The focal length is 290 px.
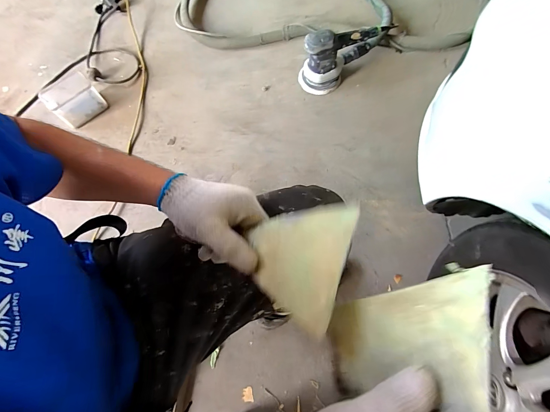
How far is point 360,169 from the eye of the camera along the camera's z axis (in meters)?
0.956

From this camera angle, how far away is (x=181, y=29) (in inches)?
42.99

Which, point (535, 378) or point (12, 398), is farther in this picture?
point (535, 378)

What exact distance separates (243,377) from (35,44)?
4.671 ft

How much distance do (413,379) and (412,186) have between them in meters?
0.738

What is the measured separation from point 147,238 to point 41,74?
114.5 cm

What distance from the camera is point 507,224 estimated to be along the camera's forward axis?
18.58 inches

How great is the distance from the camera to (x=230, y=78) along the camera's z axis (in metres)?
1.036

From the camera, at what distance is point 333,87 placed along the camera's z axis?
1001 millimetres

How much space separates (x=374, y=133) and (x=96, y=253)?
32.71 inches

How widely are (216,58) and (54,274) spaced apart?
1.044 m

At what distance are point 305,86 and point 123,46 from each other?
28.35 inches

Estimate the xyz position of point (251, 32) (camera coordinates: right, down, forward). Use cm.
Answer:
(-9.7, -70.5, 115.4)

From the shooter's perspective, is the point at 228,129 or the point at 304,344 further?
the point at 228,129

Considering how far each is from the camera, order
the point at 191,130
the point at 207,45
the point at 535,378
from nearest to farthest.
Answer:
the point at 535,378 → the point at 191,130 → the point at 207,45

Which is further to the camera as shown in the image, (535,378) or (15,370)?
(535,378)

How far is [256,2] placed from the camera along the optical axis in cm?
116.7

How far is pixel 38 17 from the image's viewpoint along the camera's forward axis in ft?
3.798

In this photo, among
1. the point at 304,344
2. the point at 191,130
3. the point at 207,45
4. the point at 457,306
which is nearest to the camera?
the point at 457,306

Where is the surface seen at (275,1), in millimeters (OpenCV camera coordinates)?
(0, -836, 1161)

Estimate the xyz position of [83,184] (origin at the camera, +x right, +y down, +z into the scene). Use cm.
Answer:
(-22.3, -2.6, 32.9)

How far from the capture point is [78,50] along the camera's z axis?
1143mm

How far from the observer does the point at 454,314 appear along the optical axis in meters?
0.174
